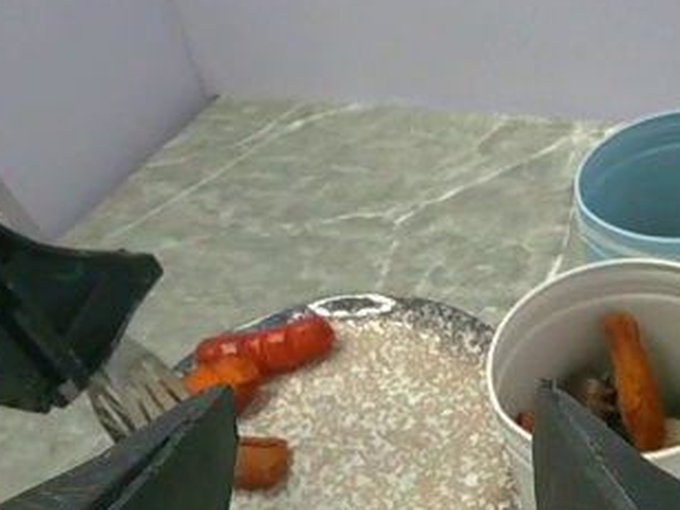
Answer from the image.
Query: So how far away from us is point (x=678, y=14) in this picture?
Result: It's about 62.8 centimeters away.
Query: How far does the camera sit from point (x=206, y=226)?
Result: Looks like 76.4 centimeters.
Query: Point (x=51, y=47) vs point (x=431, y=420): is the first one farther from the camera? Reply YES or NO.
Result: YES
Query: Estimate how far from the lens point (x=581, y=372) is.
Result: Roughly 38.3 centimeters from the viewpoint.
